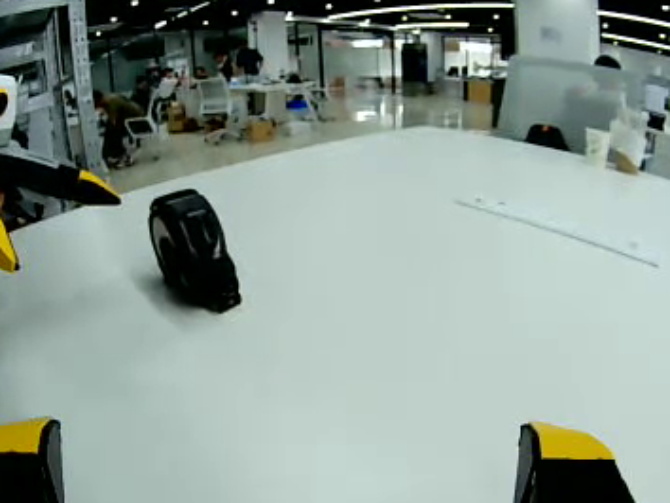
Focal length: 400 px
what's the real distance the point at <390, 80> to the point at <44, 163>
In m, please.
Answer: About 5.23m
Which is at less depth: the point at <95, 237> or the point at <205, 367>?
Answer: The point at <205, 367>
Tell me the distance from the viewpoint to the point at <320, 106>. In m, please.
Answer: About 4.75m
Compute the depth of the point at <453, 84> in camera coordinates. In m, please.
Answer: About 5.16m
Okay, how far behind the point at <44, 163> does the point at <390, 80> sit, in m?
Answer: About 4.65m
Work out how far the point at <324, 103> is from the camera's viewpoint. In m, please.
Answer: About 4.79m
Checking: how far is the point at <324, 103> from the point at <453, 84>, in m?
Answer: About 1.92m
Please give distance of the point at <320, 106> from the point at <95, 237>. In m, please.
Answer: About 4.66m
